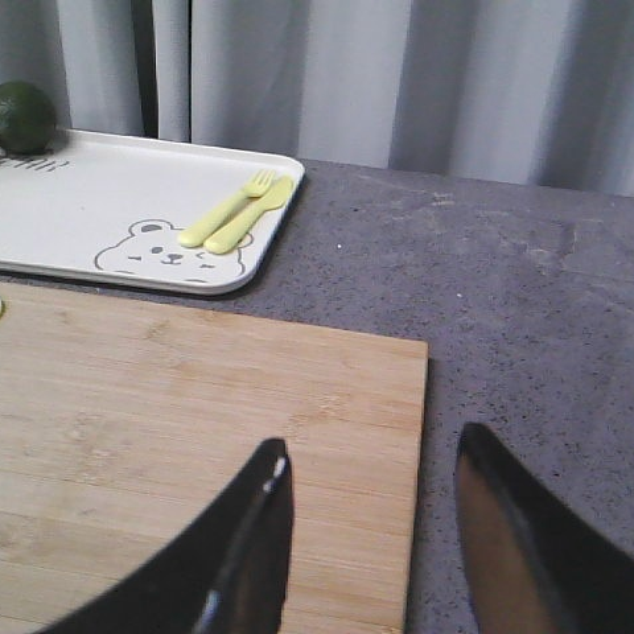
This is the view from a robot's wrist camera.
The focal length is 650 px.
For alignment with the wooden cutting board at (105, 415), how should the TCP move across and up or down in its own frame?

14.5 cm to the left, 10.9 cm down

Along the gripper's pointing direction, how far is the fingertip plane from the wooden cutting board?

20.8 cm

